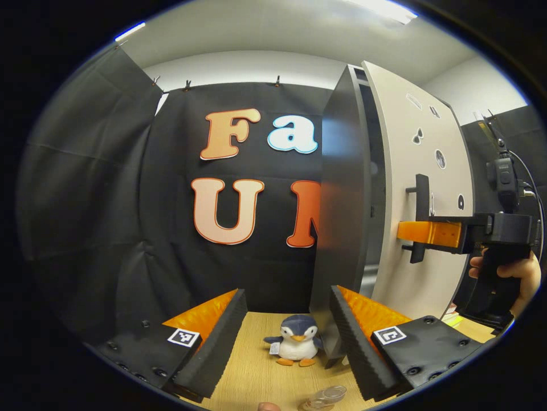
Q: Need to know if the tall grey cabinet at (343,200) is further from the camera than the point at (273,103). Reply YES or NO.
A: NO.
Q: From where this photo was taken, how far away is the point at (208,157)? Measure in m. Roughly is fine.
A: Roughly 0.75 m.
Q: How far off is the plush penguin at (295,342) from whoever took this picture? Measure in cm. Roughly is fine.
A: Roughly 34 cm.
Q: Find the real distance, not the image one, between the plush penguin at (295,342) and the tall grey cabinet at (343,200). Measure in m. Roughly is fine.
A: Roughly 0.43 m.
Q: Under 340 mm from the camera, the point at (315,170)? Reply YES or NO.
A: NO.
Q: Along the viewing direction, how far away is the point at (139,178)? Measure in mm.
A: Roughly 684 mm.
